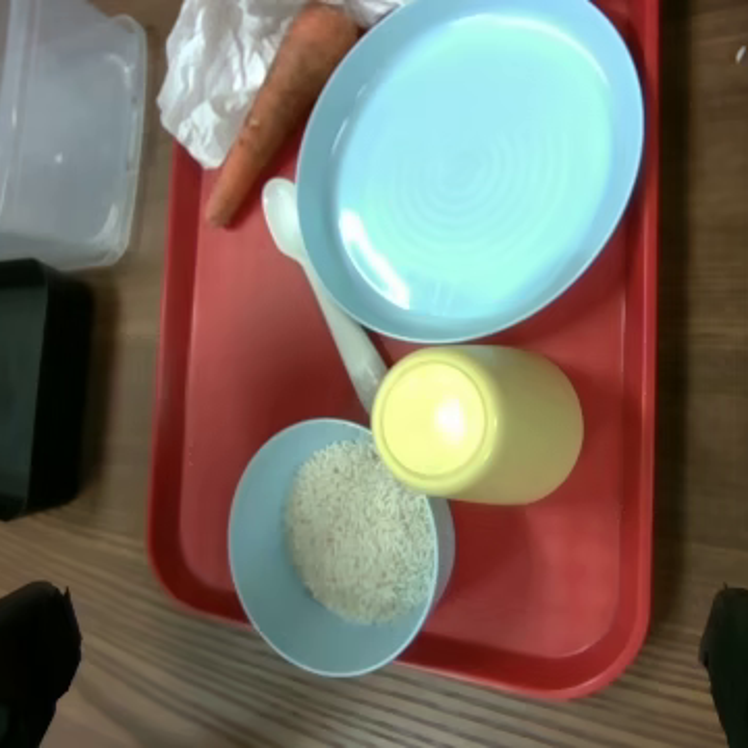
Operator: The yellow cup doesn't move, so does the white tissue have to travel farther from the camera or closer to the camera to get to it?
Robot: Closer
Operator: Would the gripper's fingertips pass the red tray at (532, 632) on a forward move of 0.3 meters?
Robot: Yes
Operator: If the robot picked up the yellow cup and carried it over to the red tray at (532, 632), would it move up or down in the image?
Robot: Down
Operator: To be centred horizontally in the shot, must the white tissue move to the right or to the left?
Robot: Right
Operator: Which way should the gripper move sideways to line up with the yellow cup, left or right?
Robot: Right
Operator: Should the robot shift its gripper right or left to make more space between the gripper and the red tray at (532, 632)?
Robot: Left
